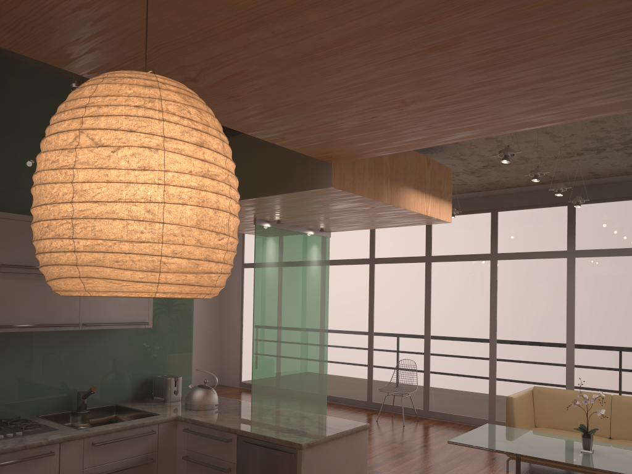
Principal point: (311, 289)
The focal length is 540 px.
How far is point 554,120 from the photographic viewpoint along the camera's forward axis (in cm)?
303

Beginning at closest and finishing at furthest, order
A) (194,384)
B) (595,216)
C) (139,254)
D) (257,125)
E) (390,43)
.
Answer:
1. (139,254)
2. (390,43)
3. (257,125)
4. (595,216)
5. (194,384)

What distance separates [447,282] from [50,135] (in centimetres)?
762

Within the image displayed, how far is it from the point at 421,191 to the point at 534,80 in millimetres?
2736

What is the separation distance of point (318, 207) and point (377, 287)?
13.6 ft

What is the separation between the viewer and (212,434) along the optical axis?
3.79m

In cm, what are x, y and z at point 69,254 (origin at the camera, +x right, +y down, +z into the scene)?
(-43, -6, 96)

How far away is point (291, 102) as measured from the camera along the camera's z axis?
2.84 metres

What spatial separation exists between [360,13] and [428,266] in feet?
21.9

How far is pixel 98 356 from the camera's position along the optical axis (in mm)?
4297

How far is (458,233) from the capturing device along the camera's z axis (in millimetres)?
8107

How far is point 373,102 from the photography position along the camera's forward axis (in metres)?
2.82

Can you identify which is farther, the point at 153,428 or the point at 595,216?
the point at 595,216

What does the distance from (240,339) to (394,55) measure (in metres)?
9.03

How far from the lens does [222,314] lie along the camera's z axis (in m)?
11.3

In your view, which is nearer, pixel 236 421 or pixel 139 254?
pixel 139 254

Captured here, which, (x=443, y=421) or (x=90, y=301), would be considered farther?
(x=443, y=421)

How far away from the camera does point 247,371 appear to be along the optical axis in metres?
10.8

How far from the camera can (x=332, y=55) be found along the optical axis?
2.29 metres

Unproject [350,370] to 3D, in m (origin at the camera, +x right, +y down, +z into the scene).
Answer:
(0.65, 1.37, 9.24)

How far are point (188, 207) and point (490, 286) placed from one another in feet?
24.1

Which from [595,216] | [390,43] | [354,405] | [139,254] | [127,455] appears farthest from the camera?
[354,405]

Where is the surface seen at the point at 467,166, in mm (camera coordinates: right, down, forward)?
(1856, -1467, 6501)
